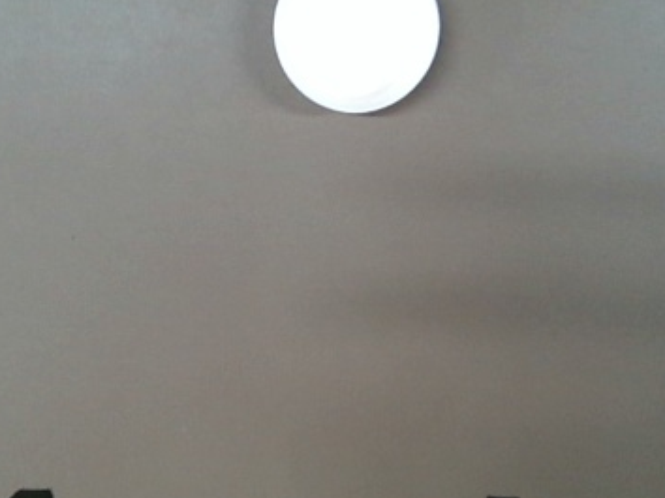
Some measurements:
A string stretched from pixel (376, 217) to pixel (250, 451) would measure 239 mm.
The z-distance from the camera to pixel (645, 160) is 596 mm.
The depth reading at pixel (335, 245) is 608 mm.
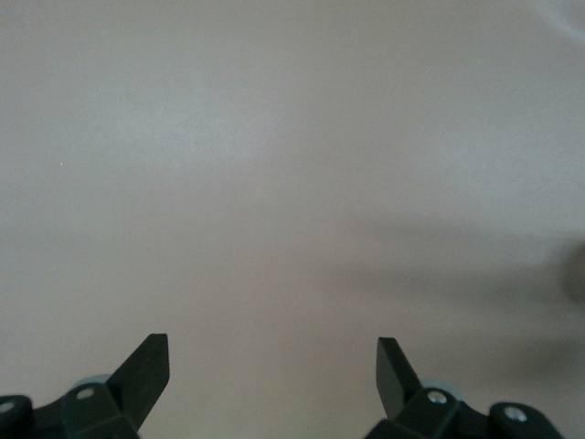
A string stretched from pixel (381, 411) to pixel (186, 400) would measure 368 mm.
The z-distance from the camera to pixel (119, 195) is 618 mm.
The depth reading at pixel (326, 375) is 654 mm.
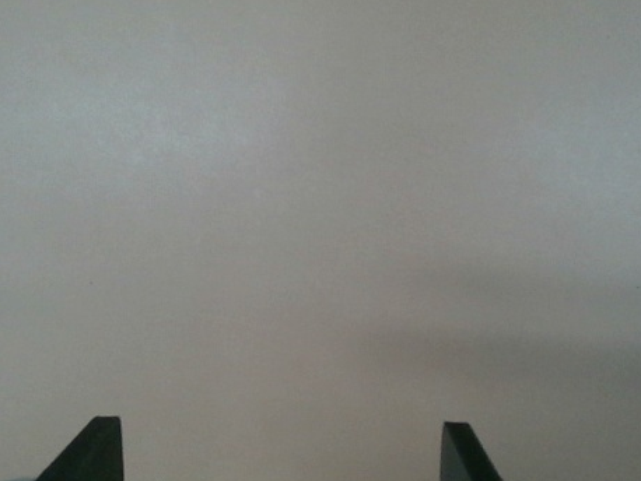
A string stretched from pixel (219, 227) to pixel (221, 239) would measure 15 mm.
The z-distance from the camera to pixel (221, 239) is 631 mm.
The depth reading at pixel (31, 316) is 640 mm.
